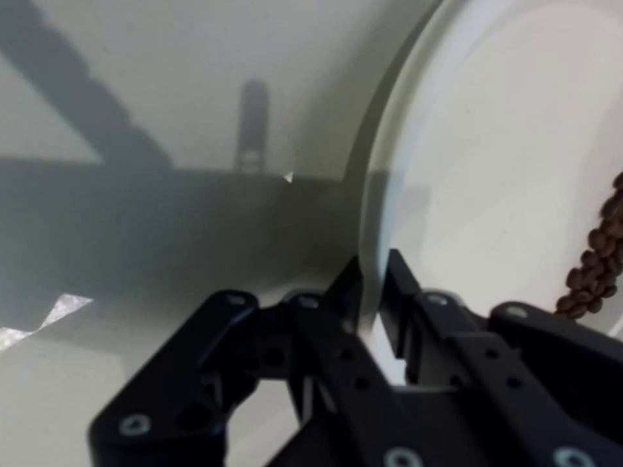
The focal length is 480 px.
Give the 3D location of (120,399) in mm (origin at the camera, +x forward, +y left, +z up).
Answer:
(88, 36, -32)

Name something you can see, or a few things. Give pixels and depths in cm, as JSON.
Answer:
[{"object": "dark brown coffee beans", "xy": [608, 246], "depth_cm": 24.6}]

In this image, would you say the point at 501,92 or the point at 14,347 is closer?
the point at 14,347

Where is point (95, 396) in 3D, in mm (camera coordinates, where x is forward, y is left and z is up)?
(140, 66, -50)

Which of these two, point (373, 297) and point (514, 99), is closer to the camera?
point (373, 297)

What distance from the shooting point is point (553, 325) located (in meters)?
0.121

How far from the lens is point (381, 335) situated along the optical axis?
0.160m

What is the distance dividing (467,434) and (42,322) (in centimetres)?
10.9

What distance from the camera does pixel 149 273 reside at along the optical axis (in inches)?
5.40

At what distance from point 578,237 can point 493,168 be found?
7.7 cm

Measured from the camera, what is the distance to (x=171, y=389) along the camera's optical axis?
0.092m

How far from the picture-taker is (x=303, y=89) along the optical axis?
0.144 meters

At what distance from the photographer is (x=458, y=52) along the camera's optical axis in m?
0.149

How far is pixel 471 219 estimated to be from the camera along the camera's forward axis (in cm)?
19.9

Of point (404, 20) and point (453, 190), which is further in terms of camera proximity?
point (453, 190)

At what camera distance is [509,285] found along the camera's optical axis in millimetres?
225

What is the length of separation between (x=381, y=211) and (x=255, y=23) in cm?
6.4
